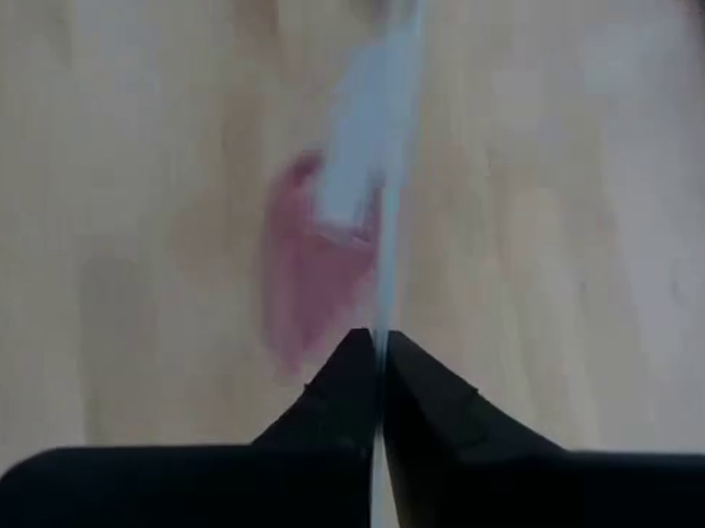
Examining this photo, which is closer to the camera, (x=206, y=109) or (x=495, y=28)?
(x=206, y=109)

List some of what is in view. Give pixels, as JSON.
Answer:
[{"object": "thin clear wrapper", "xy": [363, 132]}]

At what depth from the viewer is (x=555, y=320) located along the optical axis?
31.3cm

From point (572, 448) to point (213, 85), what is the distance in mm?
321

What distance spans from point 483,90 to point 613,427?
0.788 feet

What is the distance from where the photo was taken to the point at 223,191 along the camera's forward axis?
0.952ft

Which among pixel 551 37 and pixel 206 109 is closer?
pixel 206 109

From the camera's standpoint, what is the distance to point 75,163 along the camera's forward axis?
0.28 m

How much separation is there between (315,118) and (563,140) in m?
0.18

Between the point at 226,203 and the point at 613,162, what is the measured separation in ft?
0.89

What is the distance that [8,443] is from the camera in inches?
9.45

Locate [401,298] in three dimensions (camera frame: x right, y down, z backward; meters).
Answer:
(0.030, 0.021, -0.297)

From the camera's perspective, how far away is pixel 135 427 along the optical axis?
0.832 feet

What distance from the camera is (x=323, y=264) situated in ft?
0.96

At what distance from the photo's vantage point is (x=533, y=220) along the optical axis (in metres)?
0.33

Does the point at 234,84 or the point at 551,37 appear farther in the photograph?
the point at 551,37

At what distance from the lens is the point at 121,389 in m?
0.26

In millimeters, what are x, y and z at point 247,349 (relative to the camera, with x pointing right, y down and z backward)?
(-61, 50, -273)
